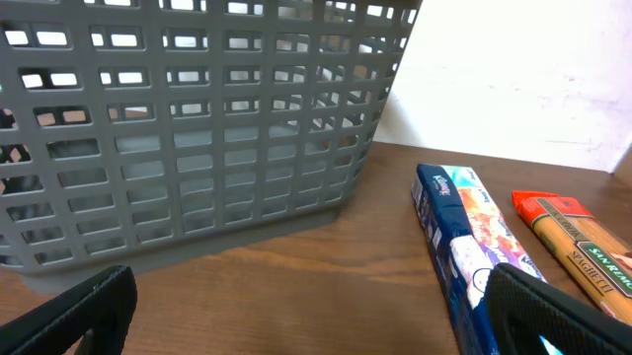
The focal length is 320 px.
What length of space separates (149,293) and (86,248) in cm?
20.0

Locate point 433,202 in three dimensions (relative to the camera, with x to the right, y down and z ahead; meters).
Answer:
(0.133, 0.029, 0.354)

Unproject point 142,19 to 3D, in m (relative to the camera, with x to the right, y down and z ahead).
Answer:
(-0.092, -0.085, 0.172)

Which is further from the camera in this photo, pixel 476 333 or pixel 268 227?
pixel 268 227

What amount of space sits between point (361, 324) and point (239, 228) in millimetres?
143

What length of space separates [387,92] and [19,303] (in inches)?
14.03

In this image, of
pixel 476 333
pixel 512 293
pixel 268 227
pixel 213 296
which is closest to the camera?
pixel 512 293

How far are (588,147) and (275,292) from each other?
2.139ft

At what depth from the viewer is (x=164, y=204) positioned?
0.838ft

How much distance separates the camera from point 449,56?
53.9cm

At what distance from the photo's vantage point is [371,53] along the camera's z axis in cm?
25.7

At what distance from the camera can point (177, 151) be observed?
0.232m

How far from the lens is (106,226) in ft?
0.813

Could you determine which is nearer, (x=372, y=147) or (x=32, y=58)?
(x=32, y=58)

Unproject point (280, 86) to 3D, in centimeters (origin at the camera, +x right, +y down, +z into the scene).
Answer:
(-2.4, -6.6, 23.5)

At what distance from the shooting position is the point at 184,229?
28.1 cm

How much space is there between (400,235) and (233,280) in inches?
7.90

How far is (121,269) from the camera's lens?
87 mm

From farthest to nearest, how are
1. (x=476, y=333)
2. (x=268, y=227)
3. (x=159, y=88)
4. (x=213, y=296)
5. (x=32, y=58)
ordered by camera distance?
(x=268, y=227)
(x=213, y=296)
(x=476, y=333)
(x=159, y=88)
(x=32, y=58)

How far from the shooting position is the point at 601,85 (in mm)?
542

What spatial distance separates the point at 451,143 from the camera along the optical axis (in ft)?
2.023

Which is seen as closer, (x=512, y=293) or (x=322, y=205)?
(x=512, y=293)

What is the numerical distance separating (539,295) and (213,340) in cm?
24.1
